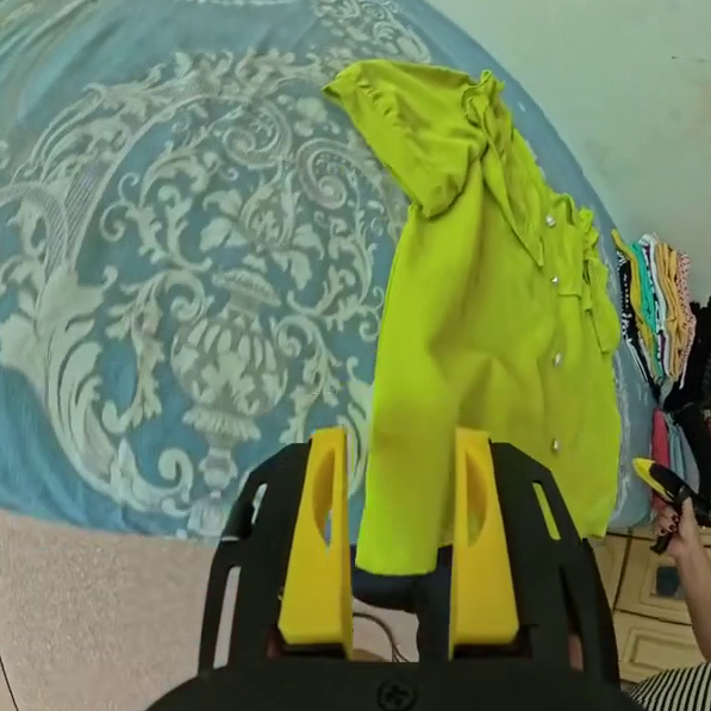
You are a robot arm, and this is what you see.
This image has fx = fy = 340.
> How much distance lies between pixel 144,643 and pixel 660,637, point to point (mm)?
2614 millimeters
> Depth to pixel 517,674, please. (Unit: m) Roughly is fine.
0.03 meters
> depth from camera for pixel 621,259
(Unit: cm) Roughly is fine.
109 centimeters
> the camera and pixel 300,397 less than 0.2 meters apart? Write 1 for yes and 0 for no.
0
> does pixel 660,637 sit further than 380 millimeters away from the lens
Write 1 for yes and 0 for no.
1
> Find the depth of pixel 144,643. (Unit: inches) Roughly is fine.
23 inches
